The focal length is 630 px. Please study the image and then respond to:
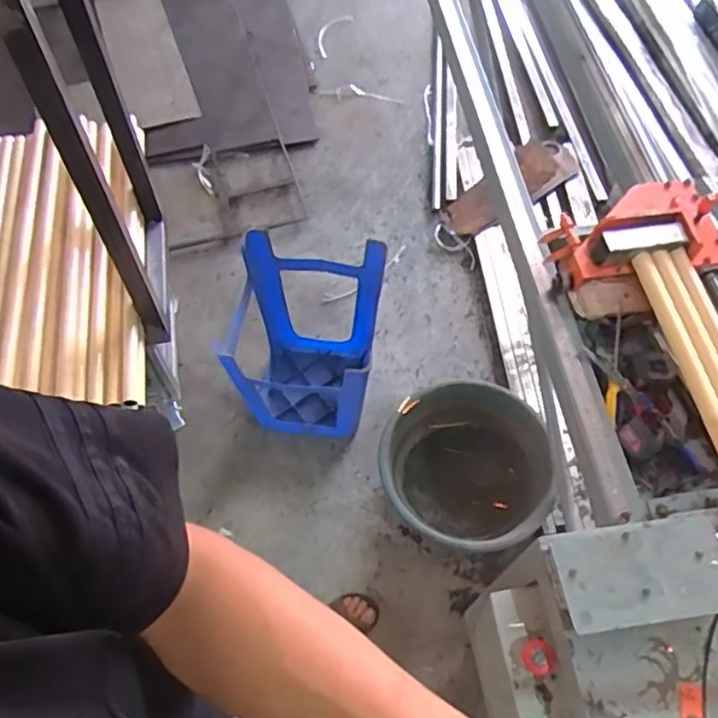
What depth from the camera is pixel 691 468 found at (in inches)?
37.70

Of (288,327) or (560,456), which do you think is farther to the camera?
(288,327)

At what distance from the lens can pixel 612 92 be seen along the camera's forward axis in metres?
2.18

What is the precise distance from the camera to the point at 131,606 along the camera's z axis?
313mm

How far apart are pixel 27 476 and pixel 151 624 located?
0.434ft

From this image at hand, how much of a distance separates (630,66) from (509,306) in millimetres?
1024

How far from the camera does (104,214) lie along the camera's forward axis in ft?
3.39

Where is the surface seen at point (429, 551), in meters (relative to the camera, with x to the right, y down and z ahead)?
(0.173, 0.471, 1.523)

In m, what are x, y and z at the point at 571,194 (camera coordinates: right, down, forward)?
(0.712, -0.551, 2.135)

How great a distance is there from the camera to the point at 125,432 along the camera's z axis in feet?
1.14

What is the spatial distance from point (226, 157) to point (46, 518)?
210.7 centimetres

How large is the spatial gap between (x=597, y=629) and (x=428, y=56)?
246.4cm

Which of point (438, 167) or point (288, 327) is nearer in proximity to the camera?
point (288, 327)

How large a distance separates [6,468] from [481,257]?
1.81 metres

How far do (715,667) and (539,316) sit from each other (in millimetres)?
561

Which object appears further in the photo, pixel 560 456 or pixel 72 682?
pixel 560 456

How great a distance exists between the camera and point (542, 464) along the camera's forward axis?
1479 mm

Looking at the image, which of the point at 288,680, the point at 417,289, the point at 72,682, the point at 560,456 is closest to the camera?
the point at 72,682

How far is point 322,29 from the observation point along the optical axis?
263.9 cm

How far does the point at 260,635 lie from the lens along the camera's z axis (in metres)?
0.34

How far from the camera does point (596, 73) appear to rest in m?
2.16

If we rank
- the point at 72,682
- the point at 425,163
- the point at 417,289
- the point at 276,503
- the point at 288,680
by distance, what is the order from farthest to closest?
the point at 425,163
the point at 417,289
the point at 276,503
the point at 288,680
the point at 72,682

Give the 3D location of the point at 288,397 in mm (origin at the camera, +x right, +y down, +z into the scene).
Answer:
(-188, 104, 1675)
